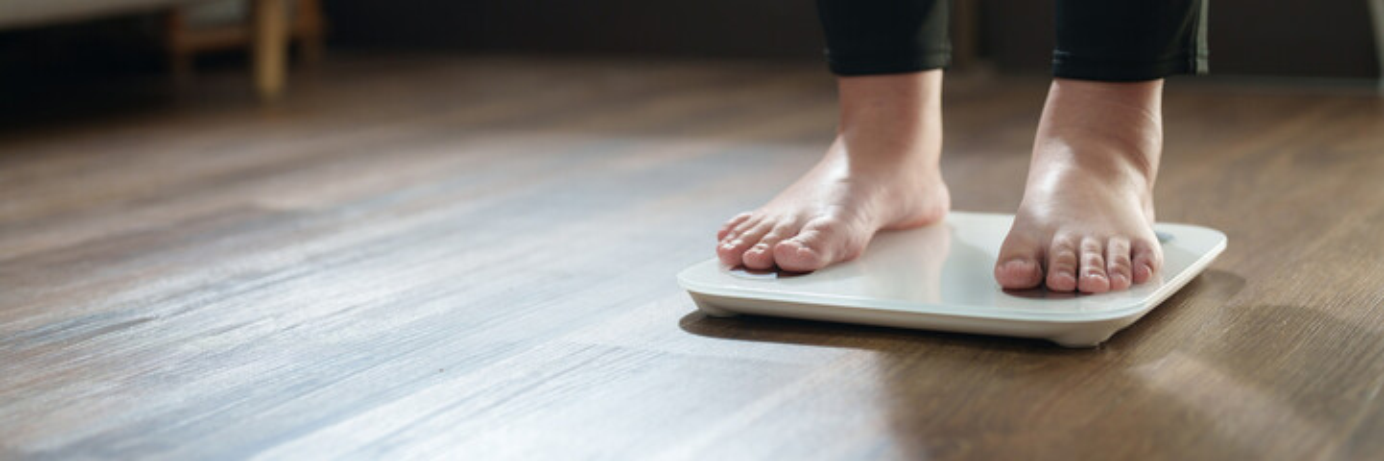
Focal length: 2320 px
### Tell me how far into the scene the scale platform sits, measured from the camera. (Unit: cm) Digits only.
159

